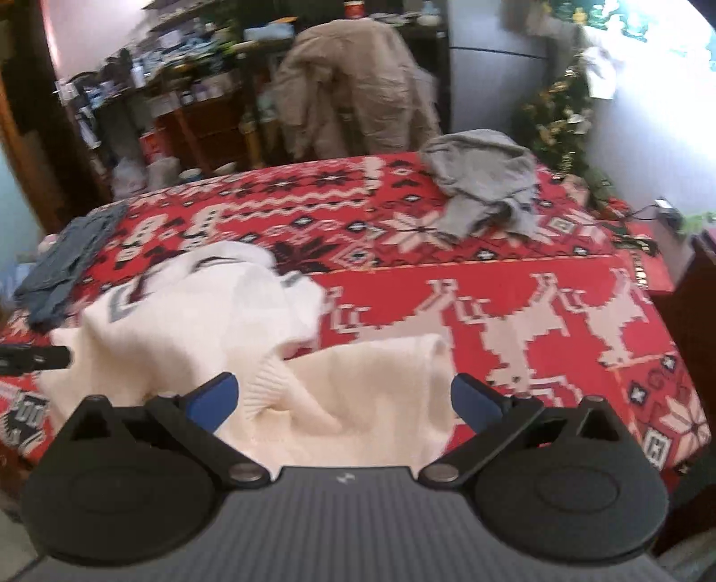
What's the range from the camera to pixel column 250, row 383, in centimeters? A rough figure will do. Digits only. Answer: 20
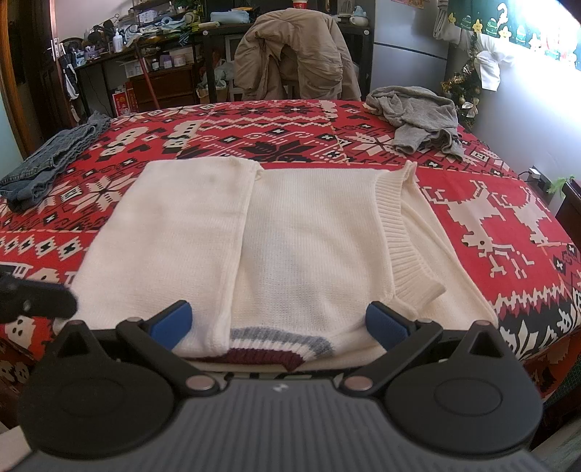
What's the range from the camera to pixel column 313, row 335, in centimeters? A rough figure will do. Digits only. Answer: 14
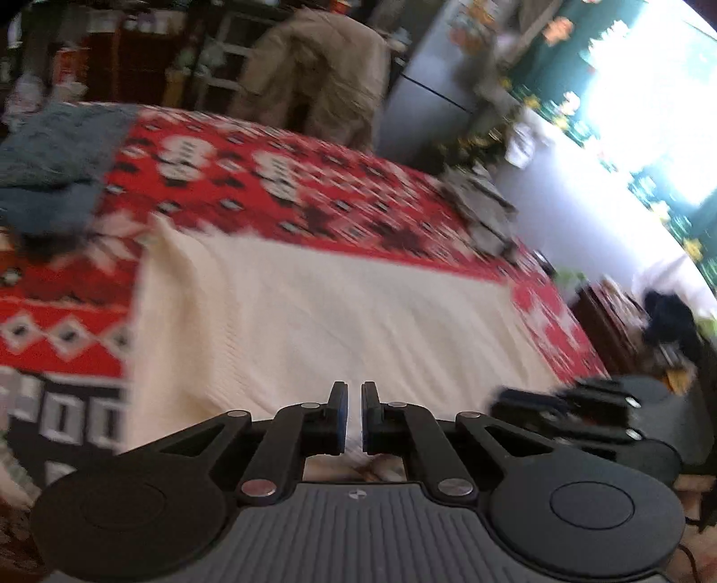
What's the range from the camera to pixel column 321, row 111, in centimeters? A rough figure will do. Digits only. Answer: 101
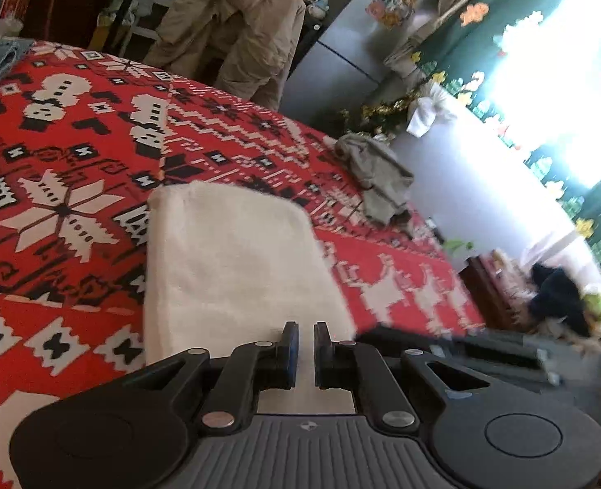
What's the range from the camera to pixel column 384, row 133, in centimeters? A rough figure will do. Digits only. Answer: 153
